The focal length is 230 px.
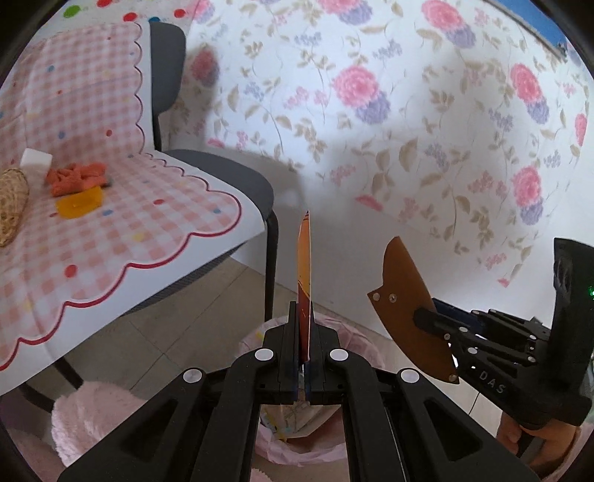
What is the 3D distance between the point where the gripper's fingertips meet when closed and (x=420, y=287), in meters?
0.11

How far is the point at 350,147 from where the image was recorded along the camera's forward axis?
49.2cm

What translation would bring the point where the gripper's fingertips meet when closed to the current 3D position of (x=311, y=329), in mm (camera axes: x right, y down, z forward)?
(6, -2, -35)

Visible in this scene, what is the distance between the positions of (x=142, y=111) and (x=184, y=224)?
0.36 metres

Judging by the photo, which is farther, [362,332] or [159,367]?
[362,332]

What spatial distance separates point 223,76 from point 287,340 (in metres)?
0.72

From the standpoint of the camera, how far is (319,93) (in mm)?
449

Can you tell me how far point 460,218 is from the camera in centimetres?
45.8

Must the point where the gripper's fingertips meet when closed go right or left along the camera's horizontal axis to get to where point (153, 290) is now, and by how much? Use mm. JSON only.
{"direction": "left", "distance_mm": 131}

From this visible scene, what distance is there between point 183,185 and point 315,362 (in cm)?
30.4

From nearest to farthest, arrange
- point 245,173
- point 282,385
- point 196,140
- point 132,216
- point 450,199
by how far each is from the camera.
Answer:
point 282,385
point 132,216
point 245,173
point 450,199
point 196,140

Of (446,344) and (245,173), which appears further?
(245,173)

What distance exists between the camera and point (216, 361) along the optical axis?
546 mm

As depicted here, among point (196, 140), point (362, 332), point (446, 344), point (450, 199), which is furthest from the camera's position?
point (362, 332)

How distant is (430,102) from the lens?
360 mm

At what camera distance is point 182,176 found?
310 mm

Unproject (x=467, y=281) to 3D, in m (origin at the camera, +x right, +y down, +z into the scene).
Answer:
(0.482, 0.082, 0.519)

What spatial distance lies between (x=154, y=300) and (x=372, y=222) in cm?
51.8

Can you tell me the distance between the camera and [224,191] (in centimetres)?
29.3

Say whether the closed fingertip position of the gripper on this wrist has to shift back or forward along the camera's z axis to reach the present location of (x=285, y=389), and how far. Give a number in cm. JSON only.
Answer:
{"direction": "back", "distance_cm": 6.6}

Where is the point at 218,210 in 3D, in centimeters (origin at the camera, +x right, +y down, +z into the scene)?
(-9.6, -5.1, 26.0)

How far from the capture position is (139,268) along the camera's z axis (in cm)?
17.2

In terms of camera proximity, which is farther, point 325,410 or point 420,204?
point 420,204

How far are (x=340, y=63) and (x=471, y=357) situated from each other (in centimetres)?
58.0

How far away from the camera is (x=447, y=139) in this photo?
386mm

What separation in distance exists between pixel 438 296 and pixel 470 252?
0.565 ft

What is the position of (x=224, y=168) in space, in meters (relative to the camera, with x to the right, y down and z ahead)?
(-0.125, -0.143, 0.354)
